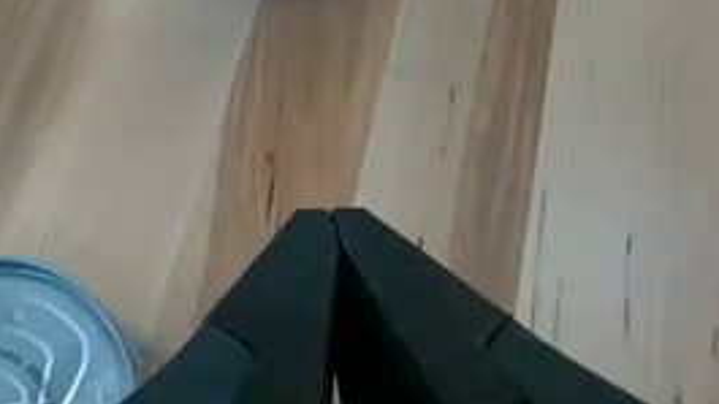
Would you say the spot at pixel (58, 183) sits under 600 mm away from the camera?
Yes
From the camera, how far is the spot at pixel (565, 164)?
228 mm
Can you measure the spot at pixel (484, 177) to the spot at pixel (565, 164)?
20 mm
